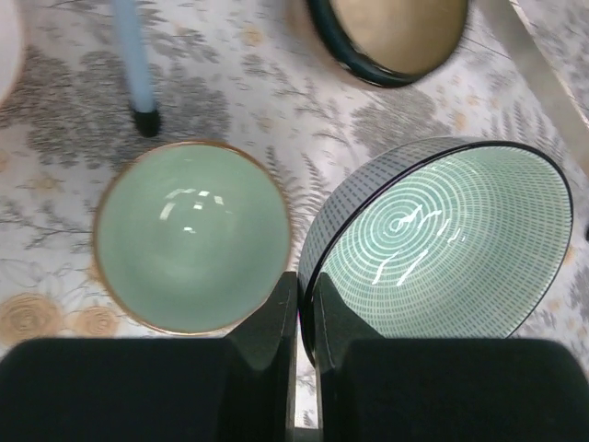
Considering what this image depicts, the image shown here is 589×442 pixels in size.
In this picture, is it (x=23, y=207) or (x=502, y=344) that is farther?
(x=23, y=207)

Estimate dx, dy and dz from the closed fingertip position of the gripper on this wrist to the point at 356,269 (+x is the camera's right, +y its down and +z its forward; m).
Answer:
(0.021, 0.000, 0.020)

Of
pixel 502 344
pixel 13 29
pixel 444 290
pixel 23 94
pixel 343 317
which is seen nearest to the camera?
pixel 502 344

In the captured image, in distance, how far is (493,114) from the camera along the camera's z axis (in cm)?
40.5

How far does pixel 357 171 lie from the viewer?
0.422 feet

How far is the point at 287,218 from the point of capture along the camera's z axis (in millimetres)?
264

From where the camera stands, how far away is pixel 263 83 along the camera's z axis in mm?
313

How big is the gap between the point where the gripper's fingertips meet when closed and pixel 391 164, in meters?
0.05

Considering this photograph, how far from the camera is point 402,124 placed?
1.194 ft

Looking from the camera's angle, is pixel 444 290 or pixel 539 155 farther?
pixel 444 290

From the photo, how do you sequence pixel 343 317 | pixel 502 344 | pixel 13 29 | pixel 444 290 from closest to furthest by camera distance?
pixel 502 344 < pixel 343 317 < pixel 444 290 < pixel 13 29

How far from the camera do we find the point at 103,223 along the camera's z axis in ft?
0.70

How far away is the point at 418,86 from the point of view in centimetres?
36.7

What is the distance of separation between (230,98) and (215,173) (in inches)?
3.14

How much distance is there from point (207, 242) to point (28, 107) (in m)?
0.14

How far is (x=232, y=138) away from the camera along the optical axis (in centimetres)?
30.8

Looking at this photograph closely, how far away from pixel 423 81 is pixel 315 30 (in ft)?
0.51

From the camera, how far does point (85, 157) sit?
0.897 ft

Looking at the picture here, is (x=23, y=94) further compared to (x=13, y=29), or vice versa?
(x=23, y=94)

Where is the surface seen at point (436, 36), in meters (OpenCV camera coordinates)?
(0.101, -0.130, 0.274)

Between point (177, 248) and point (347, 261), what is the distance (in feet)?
0.49

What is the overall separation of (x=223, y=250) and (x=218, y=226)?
0.02 m

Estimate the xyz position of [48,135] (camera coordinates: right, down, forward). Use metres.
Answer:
(-0.160, -0.055, 0.265)

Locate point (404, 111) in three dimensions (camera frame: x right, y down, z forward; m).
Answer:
(0.102, -0.101, 0.363)

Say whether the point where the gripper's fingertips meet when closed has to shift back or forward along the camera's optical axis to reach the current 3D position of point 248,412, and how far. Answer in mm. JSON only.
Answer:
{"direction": "back", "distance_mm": 104}

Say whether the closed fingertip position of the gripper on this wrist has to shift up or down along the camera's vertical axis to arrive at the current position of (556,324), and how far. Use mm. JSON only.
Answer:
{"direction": "down", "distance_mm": 109}

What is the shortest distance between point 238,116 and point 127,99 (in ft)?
0.26
